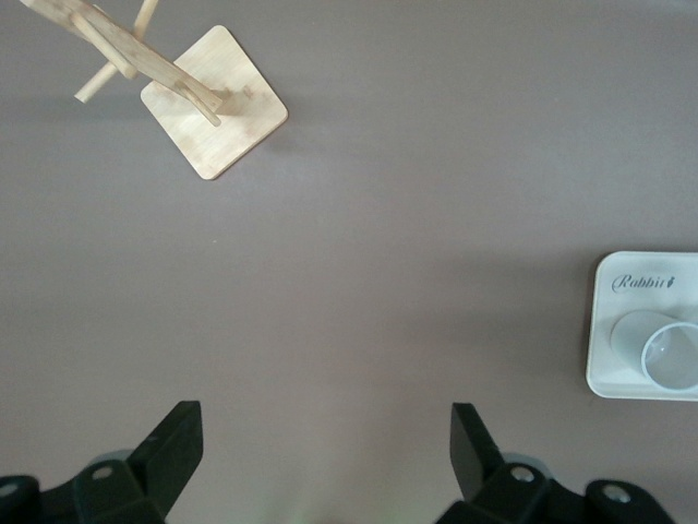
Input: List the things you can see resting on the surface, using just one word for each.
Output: Stand, tray, cup
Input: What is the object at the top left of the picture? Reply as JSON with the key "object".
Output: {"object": "wooden stand with pegs and a square base"}
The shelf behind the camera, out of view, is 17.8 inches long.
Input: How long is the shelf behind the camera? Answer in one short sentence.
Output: The shelf is 17.8 inches long.
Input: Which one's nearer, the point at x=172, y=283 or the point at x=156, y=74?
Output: point at x=156, y=74
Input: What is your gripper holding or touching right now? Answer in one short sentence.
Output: My gripper isn't holding or touching anything.
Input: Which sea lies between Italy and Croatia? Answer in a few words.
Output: The Adriatic Sea
